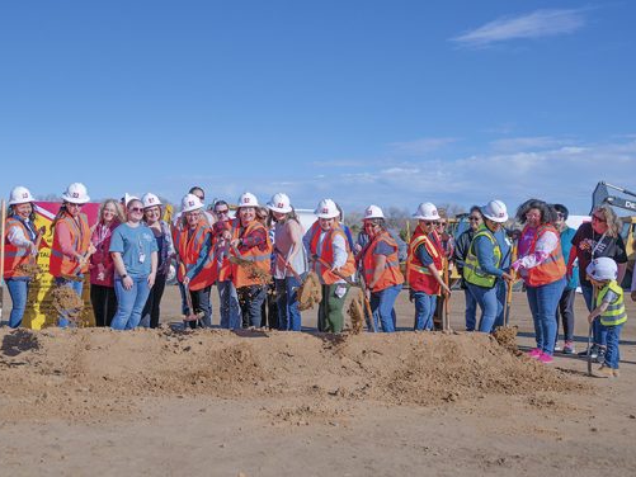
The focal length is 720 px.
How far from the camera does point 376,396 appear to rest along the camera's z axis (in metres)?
6.44

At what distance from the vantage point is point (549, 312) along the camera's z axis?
27.0ft

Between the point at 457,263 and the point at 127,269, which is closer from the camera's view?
the point at 127,269

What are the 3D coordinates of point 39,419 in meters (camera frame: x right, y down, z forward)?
(-2.12, 1.38, 5.44)

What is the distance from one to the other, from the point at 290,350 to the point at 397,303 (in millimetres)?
10376

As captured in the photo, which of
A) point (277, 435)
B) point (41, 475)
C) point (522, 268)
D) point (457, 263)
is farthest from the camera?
point (457, 263)

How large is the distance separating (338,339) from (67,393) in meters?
2.68

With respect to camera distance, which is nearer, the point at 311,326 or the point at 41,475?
the point at 41,475

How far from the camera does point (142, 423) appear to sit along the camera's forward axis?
542 cm

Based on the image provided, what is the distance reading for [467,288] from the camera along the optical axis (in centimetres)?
897

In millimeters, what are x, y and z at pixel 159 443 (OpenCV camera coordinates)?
(-1091, 1410, 4923)

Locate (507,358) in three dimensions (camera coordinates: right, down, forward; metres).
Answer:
(1.92, 1.22, 7.35)

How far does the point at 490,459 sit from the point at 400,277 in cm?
409

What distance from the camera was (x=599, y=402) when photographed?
652 centimetres

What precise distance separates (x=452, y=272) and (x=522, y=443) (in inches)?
473

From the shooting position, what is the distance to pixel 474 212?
1020cm

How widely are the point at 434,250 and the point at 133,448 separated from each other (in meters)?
5.23

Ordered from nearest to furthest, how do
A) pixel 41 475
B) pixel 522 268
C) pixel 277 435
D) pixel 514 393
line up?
pixel 41 475 → pixel 277 435 → pixel 514 393 → pixel 522 268

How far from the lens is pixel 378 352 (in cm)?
720

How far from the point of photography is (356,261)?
9.25 m

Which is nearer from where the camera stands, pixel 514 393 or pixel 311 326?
pixel 514 393

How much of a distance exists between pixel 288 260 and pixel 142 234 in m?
1.84

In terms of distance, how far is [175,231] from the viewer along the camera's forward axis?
931 centimetres
